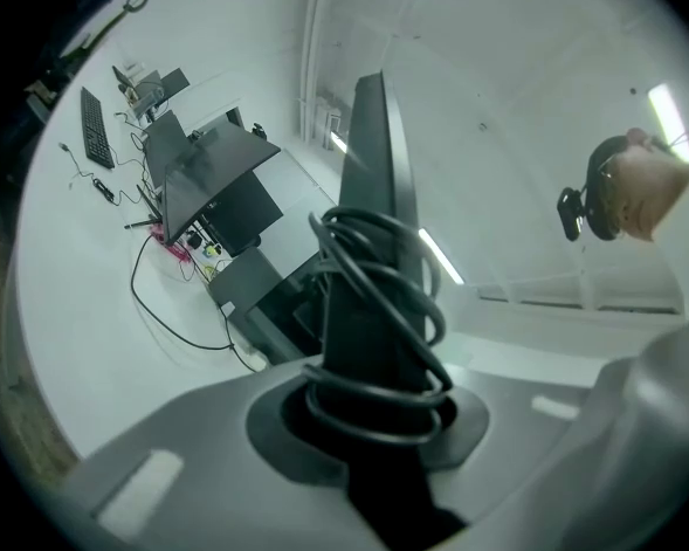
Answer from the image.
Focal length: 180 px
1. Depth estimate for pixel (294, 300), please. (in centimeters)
52.8 centimeters.
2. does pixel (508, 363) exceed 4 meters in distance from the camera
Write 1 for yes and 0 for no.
0
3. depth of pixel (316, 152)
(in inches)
130.0 inches.
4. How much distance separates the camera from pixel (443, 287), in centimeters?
350.8 centimeters.
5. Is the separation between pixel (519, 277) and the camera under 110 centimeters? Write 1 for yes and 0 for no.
0
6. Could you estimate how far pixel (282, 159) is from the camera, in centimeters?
312.6 centimeters.
